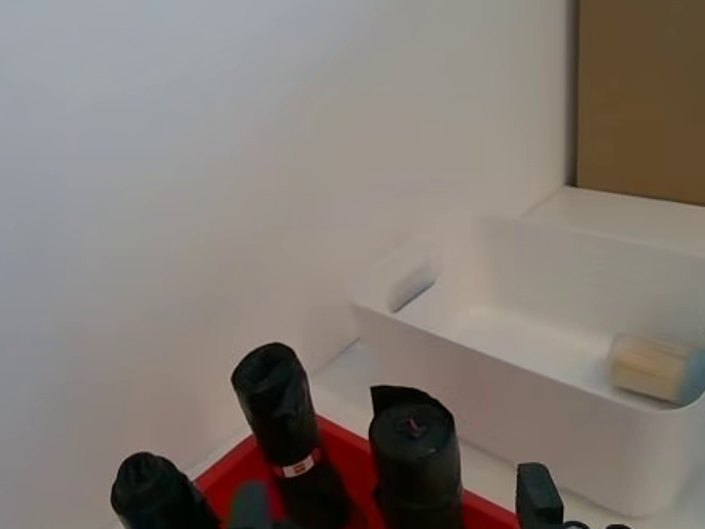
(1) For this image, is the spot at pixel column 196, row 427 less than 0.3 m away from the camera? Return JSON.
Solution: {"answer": false}
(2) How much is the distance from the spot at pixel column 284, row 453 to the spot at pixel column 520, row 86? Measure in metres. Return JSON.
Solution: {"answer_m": 0.591}
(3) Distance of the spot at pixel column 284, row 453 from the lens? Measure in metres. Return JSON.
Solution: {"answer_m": 0.387}
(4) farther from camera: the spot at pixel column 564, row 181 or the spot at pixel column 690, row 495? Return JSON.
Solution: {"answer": "spot at pixel column 564, row 181"}
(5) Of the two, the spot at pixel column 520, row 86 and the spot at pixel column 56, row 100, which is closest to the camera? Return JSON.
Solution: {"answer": "spot at pixel column 56, row 100"}
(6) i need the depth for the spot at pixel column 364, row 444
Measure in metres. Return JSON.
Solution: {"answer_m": 0.440}
